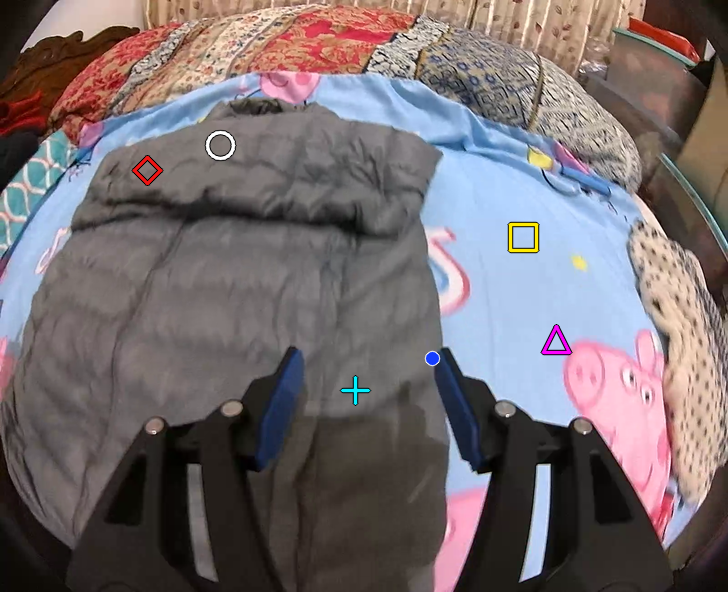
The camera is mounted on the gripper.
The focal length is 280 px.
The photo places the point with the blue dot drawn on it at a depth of 182 mm.
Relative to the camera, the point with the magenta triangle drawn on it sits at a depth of 217 mm.
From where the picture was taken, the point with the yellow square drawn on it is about 290 mm away.
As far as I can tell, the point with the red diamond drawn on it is 229 mm from the camera.
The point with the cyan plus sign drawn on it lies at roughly 168 mm from the camera.
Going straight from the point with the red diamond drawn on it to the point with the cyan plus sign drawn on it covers 325 mm.
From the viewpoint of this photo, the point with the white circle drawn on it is 254 mm away.
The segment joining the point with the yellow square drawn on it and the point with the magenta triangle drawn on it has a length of 130 mm.
